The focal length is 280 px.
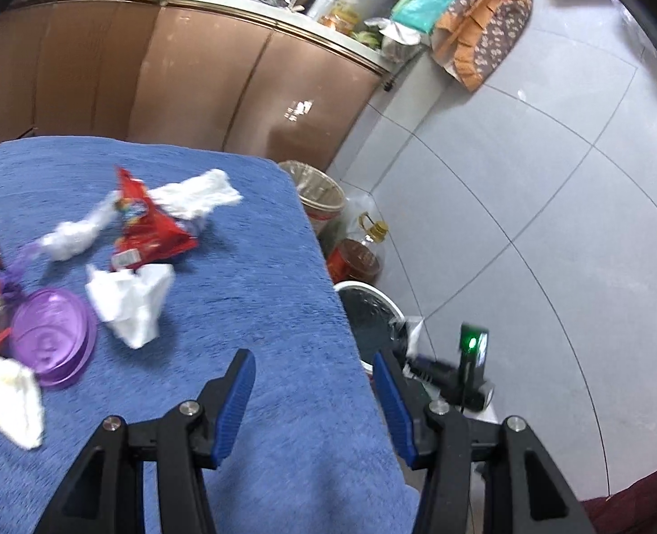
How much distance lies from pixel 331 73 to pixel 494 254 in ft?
2.757

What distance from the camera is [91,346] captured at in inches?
5.52

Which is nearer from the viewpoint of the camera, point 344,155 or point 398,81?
point 398,81

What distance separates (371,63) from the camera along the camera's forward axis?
82.6 cm

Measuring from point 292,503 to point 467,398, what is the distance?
10.87 inches

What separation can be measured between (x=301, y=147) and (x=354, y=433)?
1088 mm

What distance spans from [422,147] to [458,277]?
1.590ft

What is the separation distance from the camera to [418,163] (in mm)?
842

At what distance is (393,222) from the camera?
0.896 metres

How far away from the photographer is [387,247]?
0.897m

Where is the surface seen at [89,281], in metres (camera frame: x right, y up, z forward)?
(-0.207, -0.009, 0.174)

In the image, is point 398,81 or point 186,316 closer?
point 186,316

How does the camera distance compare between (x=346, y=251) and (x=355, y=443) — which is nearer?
(x=355, y=443)

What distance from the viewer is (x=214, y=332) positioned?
0.213 meters

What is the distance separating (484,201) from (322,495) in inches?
25.92

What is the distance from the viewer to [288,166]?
939 mm

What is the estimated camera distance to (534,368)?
37.6cm

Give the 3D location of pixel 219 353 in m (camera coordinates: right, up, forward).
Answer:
(-0.088, -0.069, 0.203)

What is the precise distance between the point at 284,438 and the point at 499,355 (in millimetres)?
468

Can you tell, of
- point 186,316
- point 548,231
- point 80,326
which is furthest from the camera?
point 548,231

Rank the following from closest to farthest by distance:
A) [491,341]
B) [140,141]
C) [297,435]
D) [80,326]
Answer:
[80,326], [297,435], [491,341], [140,141]

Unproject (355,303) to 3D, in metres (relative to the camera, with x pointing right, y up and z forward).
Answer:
(0.073, -0.096, 0.731)

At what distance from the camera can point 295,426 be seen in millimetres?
192
